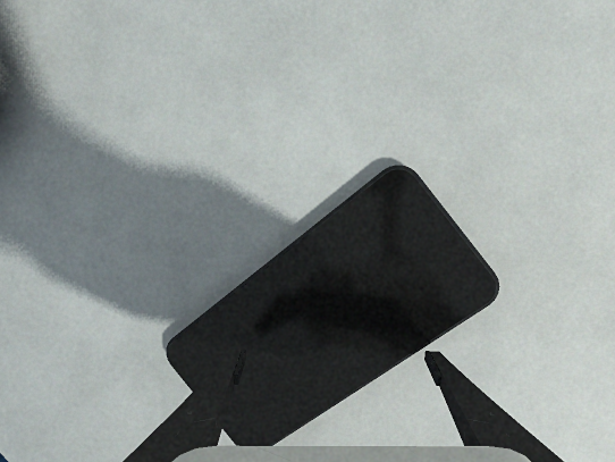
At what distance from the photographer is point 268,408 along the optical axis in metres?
0.188

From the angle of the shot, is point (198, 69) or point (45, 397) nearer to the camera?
point (198, 69)

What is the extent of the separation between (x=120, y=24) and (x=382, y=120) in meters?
0.134

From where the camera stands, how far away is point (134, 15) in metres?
0.181

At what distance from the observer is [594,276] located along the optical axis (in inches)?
6.16

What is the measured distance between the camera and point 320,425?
19.3 centimetres

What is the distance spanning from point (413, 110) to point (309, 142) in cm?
4.9

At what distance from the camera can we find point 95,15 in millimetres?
185

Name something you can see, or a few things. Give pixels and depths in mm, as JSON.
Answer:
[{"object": "phone", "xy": [338, 308], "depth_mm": 173}]

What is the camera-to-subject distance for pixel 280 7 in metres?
0.167

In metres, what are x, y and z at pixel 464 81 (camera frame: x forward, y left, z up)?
(0.156, -0.067, 0.064)

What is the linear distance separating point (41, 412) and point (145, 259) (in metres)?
0.123

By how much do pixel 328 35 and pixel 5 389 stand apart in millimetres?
272

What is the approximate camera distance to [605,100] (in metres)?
0.146

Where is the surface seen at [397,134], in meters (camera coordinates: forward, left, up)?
(0.165, -0.041, 0.043)

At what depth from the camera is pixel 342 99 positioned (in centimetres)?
16.7

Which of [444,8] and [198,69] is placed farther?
[198,69]
